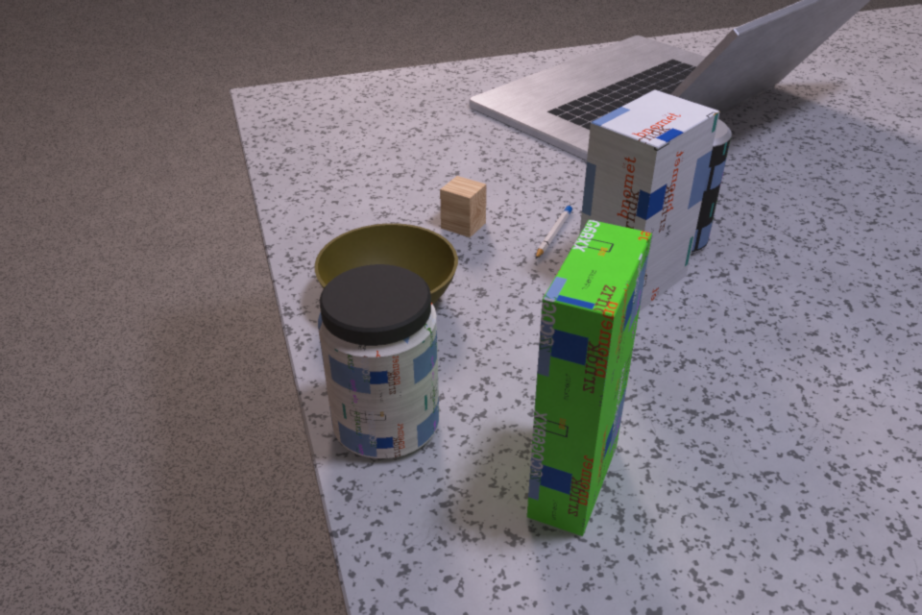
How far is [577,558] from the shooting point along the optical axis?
0.514 m

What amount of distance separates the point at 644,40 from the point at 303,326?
2.575 feet

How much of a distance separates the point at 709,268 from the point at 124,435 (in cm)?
120.0

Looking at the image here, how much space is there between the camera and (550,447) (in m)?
0.490

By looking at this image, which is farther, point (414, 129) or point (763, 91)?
point (763, 91)

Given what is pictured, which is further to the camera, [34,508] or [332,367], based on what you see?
[34,508]

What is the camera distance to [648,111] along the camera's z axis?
655mm

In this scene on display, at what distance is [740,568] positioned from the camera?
508mm

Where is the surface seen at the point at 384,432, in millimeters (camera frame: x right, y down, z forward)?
(-53, 87, 557)

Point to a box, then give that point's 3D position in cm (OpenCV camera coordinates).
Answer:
(651, 178), at (14.7, -10.0, 62.3)

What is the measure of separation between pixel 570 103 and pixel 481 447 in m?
0.591

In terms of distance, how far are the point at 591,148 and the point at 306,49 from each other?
2.740m

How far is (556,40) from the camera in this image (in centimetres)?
321.1

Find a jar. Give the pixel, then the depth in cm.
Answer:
[380,359], 51.6 cm

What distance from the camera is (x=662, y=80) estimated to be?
3.602 ft

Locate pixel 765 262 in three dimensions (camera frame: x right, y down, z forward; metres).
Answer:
(0.293, -0.043, 0.774)

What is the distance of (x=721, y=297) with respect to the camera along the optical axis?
73.1 cm

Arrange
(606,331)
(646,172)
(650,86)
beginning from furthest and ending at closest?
1. (650,86)
2. (646,172)
3. (606,331)

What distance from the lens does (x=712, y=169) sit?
72.6cm
